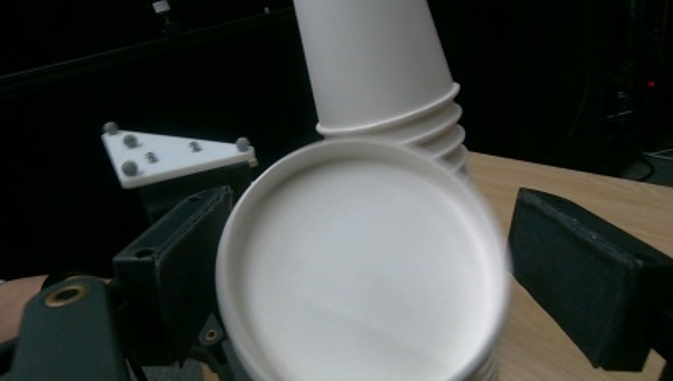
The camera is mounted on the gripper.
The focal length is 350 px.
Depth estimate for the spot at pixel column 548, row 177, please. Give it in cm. Around 55.4 cm.
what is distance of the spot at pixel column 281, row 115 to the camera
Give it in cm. Around 125.5 cm.
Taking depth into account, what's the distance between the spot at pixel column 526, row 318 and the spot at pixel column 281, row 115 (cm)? Around 107.6 cm.
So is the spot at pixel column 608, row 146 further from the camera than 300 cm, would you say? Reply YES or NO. NO.
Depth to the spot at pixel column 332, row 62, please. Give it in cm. Around 18.0 cm.
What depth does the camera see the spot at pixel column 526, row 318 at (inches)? Around 12.9 in.
